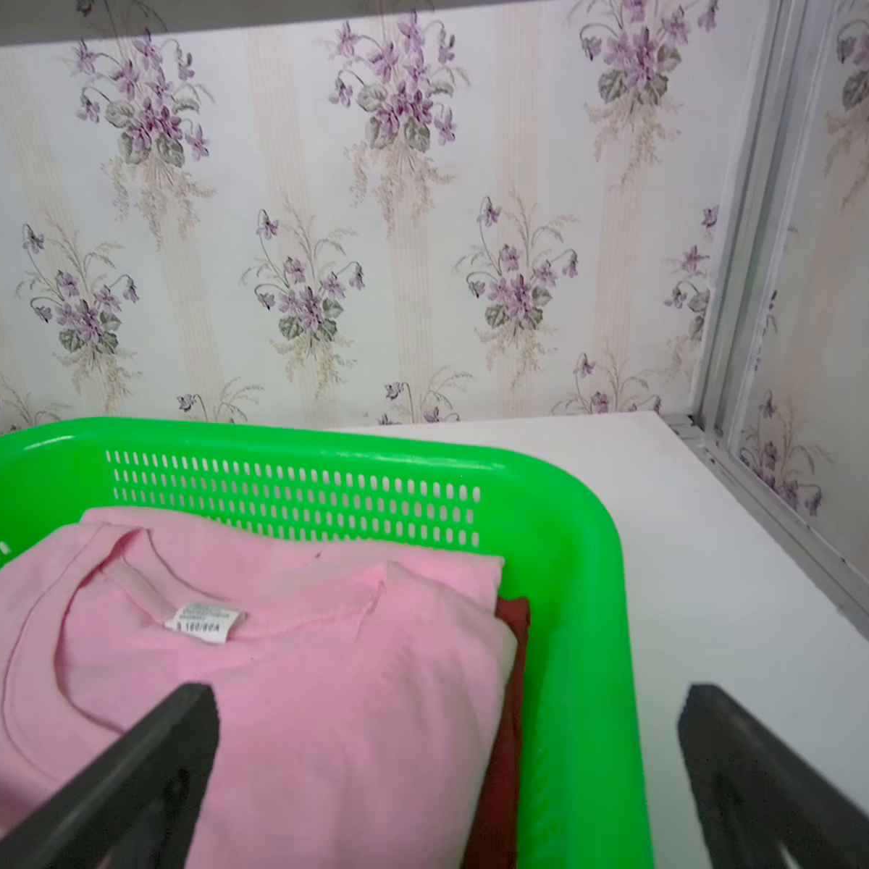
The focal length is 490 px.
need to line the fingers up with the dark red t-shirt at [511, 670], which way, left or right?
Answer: The answer is right.
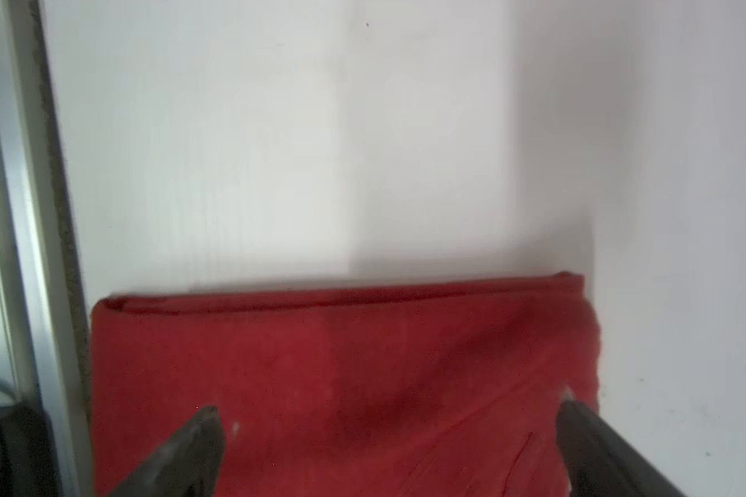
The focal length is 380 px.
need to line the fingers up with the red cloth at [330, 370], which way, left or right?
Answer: The answer is left.
